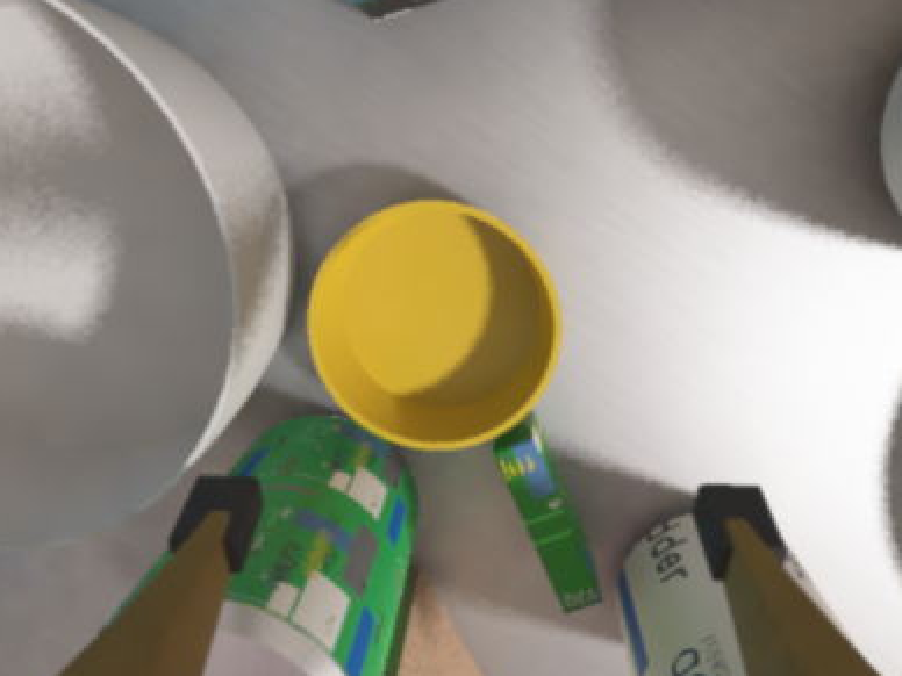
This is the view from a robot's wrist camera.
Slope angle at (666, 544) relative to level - 90 deg
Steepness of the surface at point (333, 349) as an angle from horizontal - 83 deg
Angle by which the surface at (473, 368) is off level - 0 deg
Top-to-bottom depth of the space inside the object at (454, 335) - 2.5 centimetres
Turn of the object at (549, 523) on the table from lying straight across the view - 67 deg
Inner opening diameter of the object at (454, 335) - 7.1 centimetres
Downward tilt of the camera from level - 75 deg
